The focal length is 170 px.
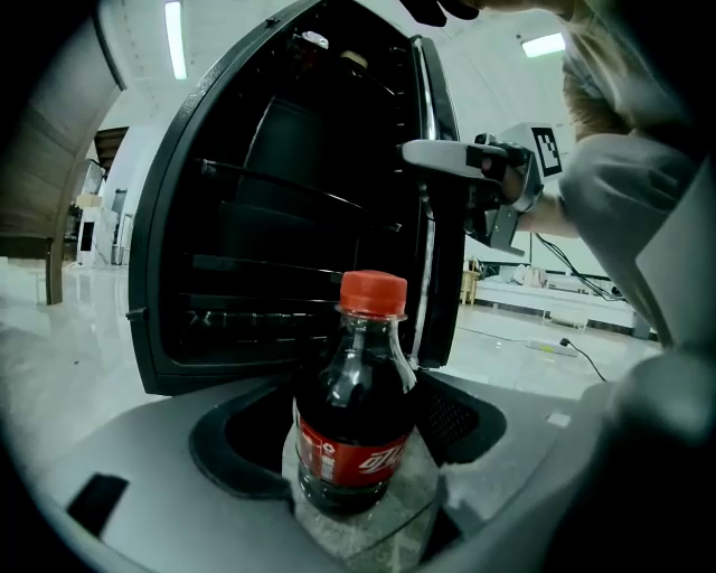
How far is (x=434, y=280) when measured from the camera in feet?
0.903

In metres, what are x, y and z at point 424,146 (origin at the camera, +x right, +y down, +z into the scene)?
(0.059, -0.126, 0.118)

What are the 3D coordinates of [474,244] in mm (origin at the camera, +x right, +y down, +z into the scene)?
(2268, -854, 2845)

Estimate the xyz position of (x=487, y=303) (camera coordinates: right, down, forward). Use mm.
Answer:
(2109, 253, 2362)

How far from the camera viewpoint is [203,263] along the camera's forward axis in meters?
0.145

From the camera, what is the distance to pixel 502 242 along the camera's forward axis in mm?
158

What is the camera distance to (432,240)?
27.7 cm

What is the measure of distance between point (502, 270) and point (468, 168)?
3.201 metres

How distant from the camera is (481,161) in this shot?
4.26 inches

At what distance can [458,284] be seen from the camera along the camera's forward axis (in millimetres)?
257

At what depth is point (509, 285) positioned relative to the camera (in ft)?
6.848

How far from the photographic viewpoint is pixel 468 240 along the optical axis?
297.7 cm

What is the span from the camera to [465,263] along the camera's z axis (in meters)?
2.391
